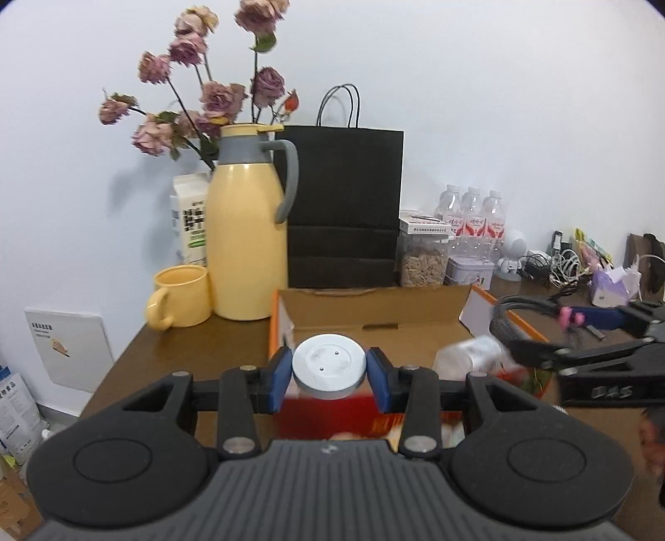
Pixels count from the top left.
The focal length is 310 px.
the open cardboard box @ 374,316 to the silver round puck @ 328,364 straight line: 36 cm
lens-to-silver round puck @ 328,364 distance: 13 cm
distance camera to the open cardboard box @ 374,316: 48 cm
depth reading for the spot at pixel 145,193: 65 cm
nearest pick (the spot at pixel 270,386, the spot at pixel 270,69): the spot at pixel 270,386
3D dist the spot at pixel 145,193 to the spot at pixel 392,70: 66 cm
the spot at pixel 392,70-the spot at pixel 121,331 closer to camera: the spot at pixel 392,70
